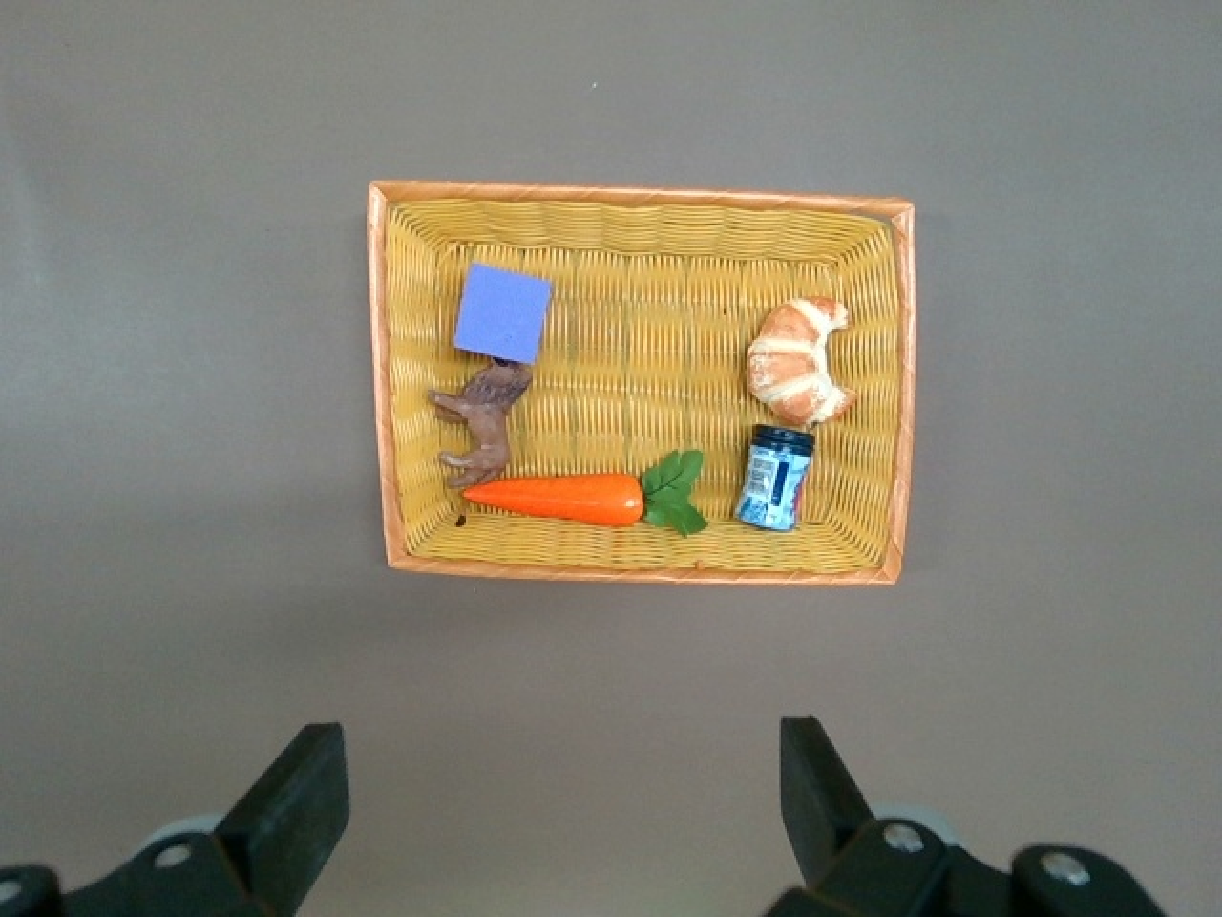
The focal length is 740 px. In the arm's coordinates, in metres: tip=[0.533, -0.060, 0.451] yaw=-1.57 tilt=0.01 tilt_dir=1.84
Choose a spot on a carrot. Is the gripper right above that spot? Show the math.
Carrot: at (613, 497)
Spot straight below the gripper: (602, 469)
Error right in the image ≈ 0.009 m
Error up in the image ≈ -0.019 m
Image right, in the arm's axes = (cos(yaw), sin(yaw)) = (cos(-1.57), sin(-1.57)) = (0.001, -1.000)
Image up, in the arm's axes = (-sin(yaw), cos(yaw)) = (1.000, 0.001)
Move = error right × image right + error up × image up = 0.009 × (0.001, -1.000) + (-0.019) × (1.000, 0.001) = (-0.019, -0.009) m
New position = tip + move = (0.533, -0.060) + (-0.019, -0.009) = (0.514, -0.069) m
Distance to move = √((-0.019)² + (-0.009)²) = 0.021 m
Lined up (within 0.02 m)? 0.021 ≥ 0.02, so no
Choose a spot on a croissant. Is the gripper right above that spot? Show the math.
Croissant: at (787, 358)
Spot straight below the gripper: (602, 469)
Error right in the image ≈ 0.142 m
Error up in the image ≈ 0.087 m
Image right, in the arm's axes = (cos(yaw), sin(yaw)) = (cos(-1.57), sin(-1.57)) = (0.001, -1.000)
Image up, in the arm's axes = (-sin(yaw), cos(yaw)) = (1.000, 0.001)
Move = error right × image right + error up × image up = 0.142 × (0.001, -1.000) + 0.087 × (1.000, 0.001) = (0.087, -0.142) m
New position = tip + move = (0.533, -0.060) + (0.087, -0.142) = (0.620, -0.202) m
Distance to move = √(0.087² + (-0.142)²) = 0.167 m
Lined up (within 0.02 m)? 0.167 ≥ 0.02, so no
